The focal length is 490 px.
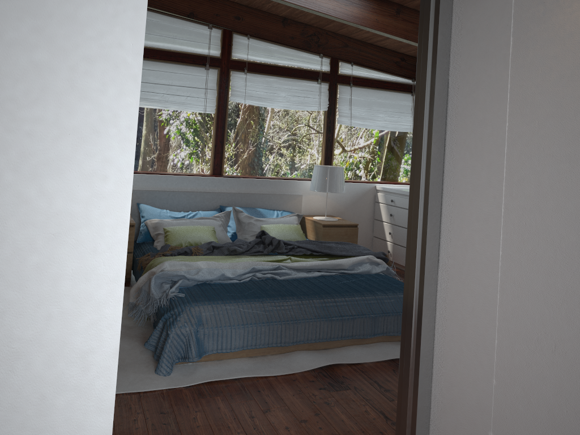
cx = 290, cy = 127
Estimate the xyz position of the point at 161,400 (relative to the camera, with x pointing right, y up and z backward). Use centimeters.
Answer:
(-62, -133, -241)

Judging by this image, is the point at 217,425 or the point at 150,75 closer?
the point at 217,425

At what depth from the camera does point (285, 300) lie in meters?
3.17

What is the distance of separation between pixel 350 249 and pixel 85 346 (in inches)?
153

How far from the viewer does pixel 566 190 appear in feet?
3.63

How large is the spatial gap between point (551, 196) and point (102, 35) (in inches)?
40.8

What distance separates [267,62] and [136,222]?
7.35 ft

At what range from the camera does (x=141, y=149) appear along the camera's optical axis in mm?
5150

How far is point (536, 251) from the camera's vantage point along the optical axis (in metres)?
1.17

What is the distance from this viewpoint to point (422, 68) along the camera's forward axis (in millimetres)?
1518

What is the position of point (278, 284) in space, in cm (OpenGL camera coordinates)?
(-8, -111, -350)

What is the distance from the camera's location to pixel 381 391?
2.65 metres

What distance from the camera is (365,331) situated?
3.22 m

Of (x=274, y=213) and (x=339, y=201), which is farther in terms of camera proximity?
(x=339, y=201)

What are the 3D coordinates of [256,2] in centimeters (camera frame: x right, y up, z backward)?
(-37, 139, -547)

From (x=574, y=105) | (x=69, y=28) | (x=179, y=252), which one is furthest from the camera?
(x=179, y=252)

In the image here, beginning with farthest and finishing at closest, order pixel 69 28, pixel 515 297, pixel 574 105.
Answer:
pixel 515 297
pixel 574 105
pixel 69 28

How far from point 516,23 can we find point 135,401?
2351 millimetres

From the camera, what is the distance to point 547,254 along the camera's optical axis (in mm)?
1137

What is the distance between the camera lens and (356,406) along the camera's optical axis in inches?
97.7

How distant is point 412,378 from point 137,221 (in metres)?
3.98

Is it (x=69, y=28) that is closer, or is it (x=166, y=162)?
(x=69, y=28)

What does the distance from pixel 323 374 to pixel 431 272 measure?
169 centimetres
